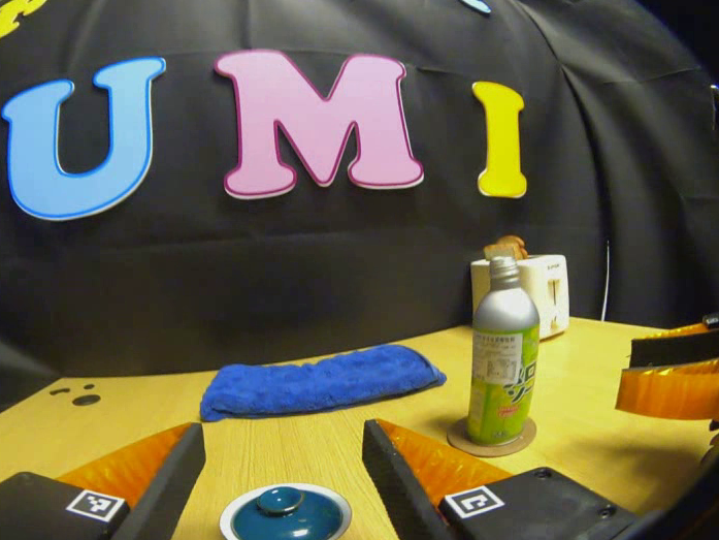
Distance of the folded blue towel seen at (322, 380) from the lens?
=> 45 cm.
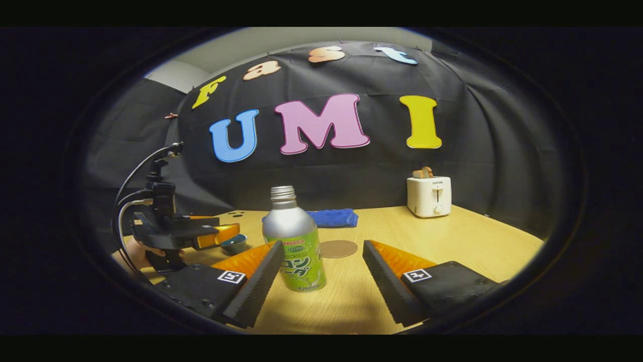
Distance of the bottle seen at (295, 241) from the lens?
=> 16 cm.
